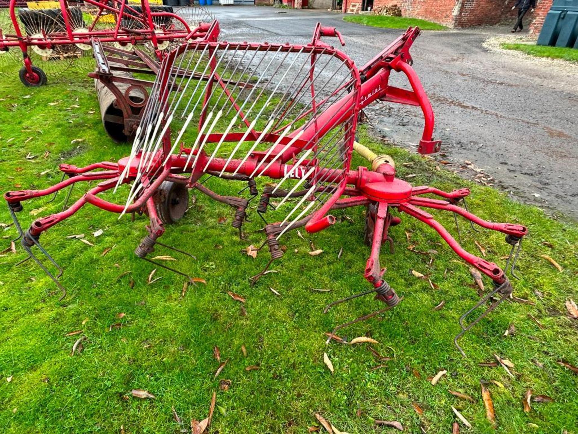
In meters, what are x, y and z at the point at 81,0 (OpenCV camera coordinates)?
(-3.99, -4.16, 6.99)

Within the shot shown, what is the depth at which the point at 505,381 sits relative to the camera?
2.46 metres

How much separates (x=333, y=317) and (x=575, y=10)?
12397 millimetres

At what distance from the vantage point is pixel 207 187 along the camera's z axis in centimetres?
447

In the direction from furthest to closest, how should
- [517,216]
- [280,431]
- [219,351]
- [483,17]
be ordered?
1. [483,17]
2. [517,216]
3. [219,351]
4. [280,431]

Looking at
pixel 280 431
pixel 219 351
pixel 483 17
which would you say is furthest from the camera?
pixel 483 17

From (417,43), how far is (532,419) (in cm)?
1245

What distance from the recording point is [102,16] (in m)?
9.10

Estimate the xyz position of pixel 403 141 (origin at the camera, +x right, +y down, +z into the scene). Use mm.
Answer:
(1804, -1191, 5734)

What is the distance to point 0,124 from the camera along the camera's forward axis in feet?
19.9

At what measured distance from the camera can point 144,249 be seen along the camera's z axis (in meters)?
2.55

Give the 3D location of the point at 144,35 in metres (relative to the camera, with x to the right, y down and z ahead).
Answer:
(-2.41, -3.02, 6.06)

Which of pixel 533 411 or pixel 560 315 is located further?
pixel 560 315

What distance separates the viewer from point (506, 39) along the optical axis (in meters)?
12.8

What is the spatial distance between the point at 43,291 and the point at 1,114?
514 centimetres

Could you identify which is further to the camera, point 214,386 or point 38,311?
point 38,311

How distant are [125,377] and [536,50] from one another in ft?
42.8

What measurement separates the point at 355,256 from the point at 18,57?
10060mm

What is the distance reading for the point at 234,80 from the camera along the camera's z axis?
791 centimetres

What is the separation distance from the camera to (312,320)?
113 inches

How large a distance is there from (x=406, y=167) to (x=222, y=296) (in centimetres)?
319

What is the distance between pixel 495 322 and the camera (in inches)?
112

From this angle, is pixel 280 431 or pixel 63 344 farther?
pixel 63 344
